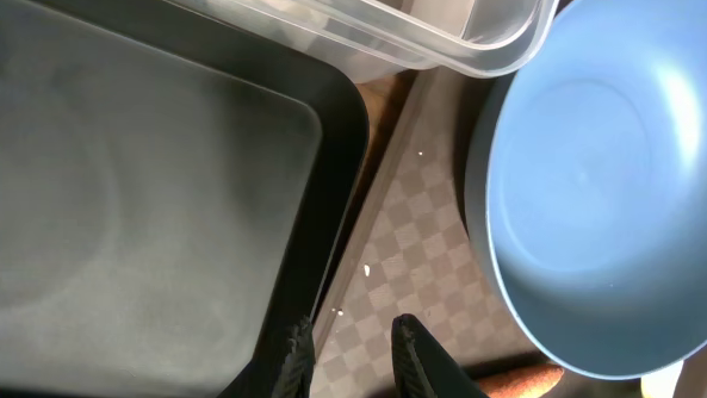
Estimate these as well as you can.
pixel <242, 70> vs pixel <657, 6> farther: pixel <657, 6>
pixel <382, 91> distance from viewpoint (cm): 19
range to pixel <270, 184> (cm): 18
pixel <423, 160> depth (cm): 21
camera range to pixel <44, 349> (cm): 16
